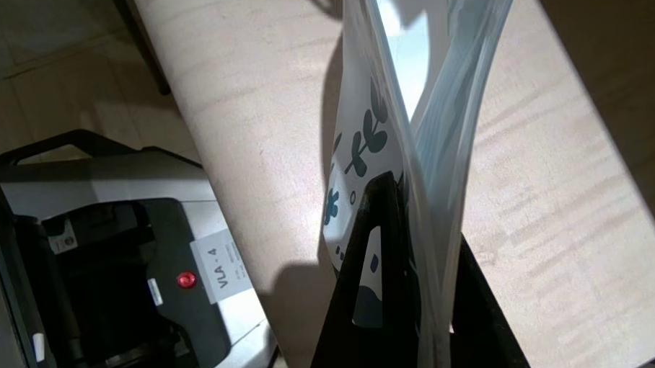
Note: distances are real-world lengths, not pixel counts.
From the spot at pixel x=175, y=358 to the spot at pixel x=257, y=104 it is 664 mm.
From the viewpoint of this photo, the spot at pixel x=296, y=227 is 239 mm away.
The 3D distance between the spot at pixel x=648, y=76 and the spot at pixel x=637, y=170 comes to 59 mm.
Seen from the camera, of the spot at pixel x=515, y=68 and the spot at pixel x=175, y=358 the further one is the spot at pixel x=175, y=358.
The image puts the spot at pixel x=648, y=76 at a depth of 261 mm.
